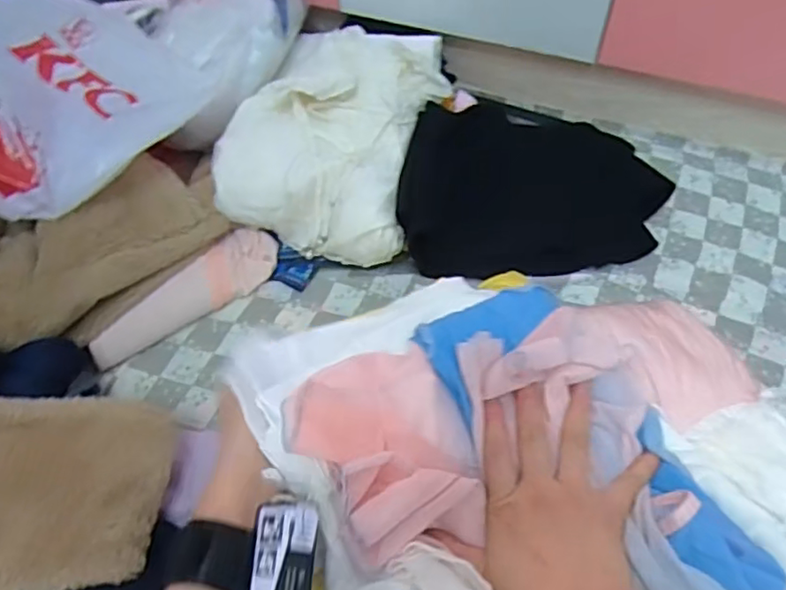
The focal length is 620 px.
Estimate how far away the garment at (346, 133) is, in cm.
69.7
